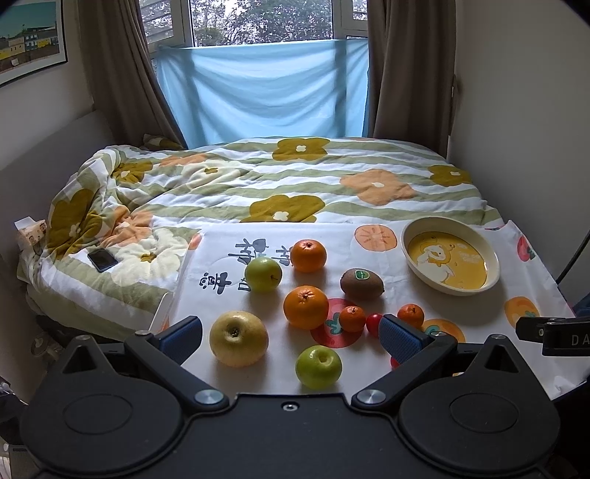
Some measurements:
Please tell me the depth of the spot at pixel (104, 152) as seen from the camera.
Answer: Roughly 36.4 in.
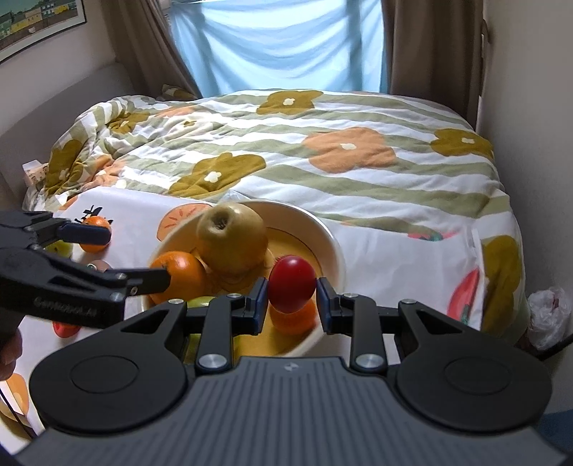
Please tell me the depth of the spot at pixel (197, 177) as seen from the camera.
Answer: Roughly 30.8 in.
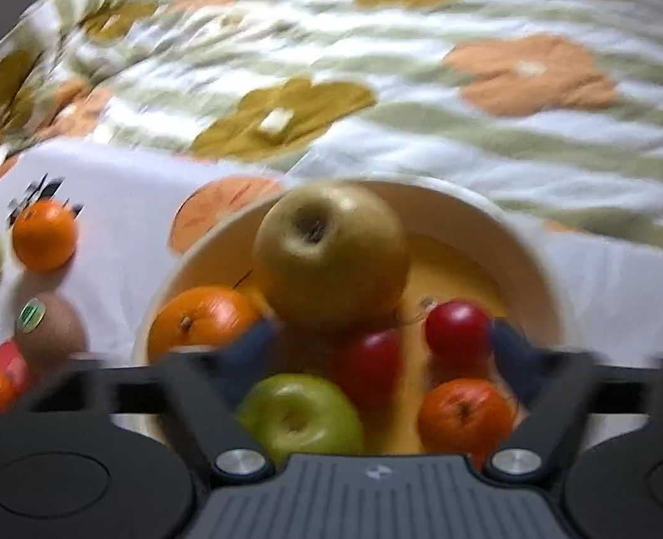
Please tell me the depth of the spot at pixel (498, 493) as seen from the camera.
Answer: Roughly 2.1 in.
